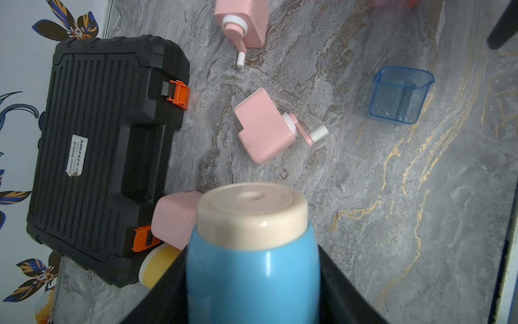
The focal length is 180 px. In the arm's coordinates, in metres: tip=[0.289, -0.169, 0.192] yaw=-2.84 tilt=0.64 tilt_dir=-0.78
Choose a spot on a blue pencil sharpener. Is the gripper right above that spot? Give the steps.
Blue pencil sharpener: at (252, 266)
Going straight down, the gripper lands at: (255, 255)
Error right in the image ≈ 0.011 m
Error up in the image ≈ 0.013 m (as if seen from straight overhead; perspective puts the point's pixel below the landing spot)
Image right, in the arm's axes = (cos(yaw), sin(yaw)) = (cos(-2.84), sin(-2.84)) = (-0.955, -0.297)
Image up, in the arm's axes = (-sin(yaw), cos(yaw)) = (0.297, -0.955)
Move = error right · image right + error up · image up = 0.011 · (-0.955, -0.297) + 0.013 · (0.297, -0.955) = (-0.007, -0.016) m
Target = tip + move = (0.289, -0.169) + (-0.007, -0.016) = (0.282, -0.185) m
Length of the move = √((-0.007)² + (-0.016)²) = 0.017 m
Lined up (within 0.02 m)? 0.017 < 0.02, so yes
